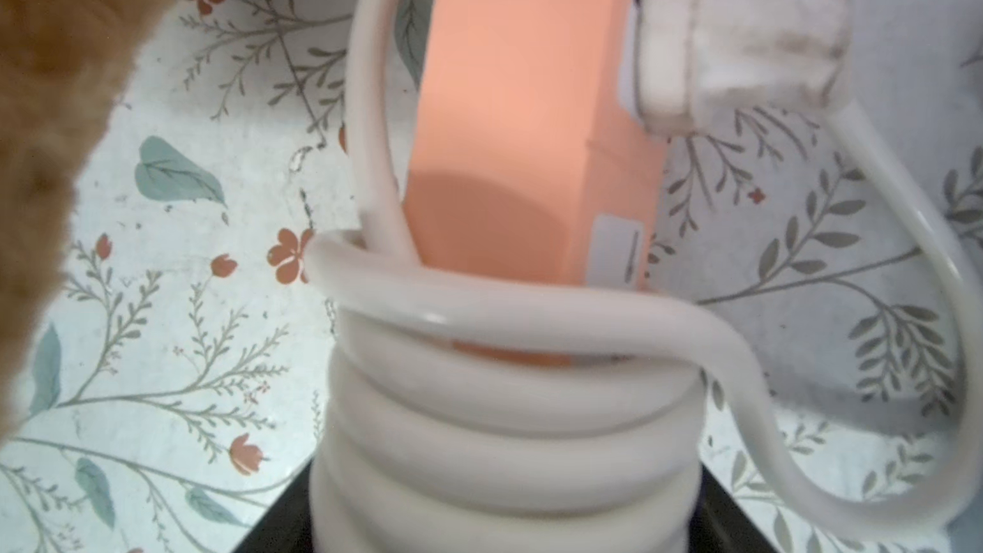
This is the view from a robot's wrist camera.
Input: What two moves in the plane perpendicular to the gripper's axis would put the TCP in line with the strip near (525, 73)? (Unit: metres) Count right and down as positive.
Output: 0.003, -0.076
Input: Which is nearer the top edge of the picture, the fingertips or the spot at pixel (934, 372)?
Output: the spot at pixel (934, 372)
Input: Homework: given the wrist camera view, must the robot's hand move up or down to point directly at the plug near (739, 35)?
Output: up
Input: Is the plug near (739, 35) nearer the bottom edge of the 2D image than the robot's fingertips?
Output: no
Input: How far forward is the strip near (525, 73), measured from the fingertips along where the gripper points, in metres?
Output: 0.010
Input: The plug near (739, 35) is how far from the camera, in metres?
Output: 0.070
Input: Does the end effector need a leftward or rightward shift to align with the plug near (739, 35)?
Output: right
